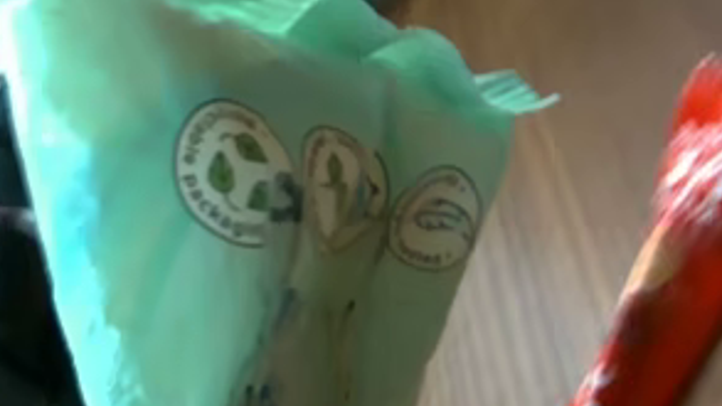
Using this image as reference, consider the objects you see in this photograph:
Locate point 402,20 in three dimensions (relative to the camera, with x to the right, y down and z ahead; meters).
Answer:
(0.018, -0.087, 0.395)

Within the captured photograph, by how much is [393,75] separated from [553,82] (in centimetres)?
19.3

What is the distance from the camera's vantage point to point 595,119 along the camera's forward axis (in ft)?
0.858

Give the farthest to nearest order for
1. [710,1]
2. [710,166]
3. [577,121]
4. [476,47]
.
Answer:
[476,47] > [577,121] > [710,1] > [710,166]

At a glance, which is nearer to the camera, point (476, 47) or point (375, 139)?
point (375, 139)

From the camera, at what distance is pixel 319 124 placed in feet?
0.296

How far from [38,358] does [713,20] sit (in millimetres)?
291

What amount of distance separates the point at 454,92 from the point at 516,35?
21.5 centimetres

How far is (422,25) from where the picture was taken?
0.376 meters

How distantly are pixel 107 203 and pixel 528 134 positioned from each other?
0.227 meters

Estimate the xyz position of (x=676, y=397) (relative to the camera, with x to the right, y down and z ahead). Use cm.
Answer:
(7.1, 4.5, 20.5)

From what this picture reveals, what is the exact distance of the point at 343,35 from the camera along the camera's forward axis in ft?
0.323

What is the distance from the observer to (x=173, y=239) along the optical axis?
7.7 cm

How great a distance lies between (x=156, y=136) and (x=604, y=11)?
227 mm

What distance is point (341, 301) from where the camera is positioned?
101 millimetres

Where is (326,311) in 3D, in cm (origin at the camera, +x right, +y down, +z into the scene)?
(-0.4, 1.3, 9.8)

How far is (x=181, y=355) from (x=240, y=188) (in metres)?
0.018

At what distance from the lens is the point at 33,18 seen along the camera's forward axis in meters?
0.074

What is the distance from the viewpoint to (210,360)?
7.6 cm

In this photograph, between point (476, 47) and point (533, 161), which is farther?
point (476, 47)

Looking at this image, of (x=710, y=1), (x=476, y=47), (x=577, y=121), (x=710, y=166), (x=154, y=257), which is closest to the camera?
(x=154, y=257)

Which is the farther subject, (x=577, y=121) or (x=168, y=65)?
(x=577, y=121)

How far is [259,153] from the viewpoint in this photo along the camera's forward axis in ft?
0.268
